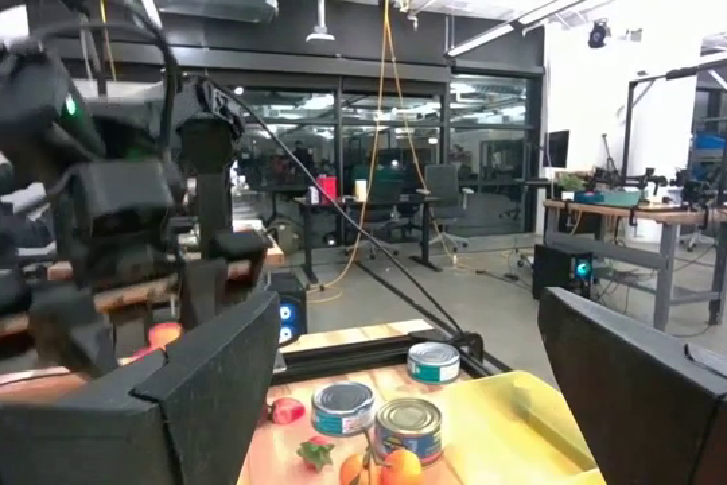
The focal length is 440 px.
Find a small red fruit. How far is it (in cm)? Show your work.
Pixel: (314, 450)
Endpoints: (303, 461), (332, 444)
Size in the image = sqrt((332 - 303)^2 + (461 - 444)^2) = 34 px
Real size ≈ 3.6 cm
Depth = focal length * real size / size in the image = 440 * 3.6 / 34 = 46.6 cm
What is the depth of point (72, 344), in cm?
24.4
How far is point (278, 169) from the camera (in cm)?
490.6
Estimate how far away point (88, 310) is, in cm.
24.7
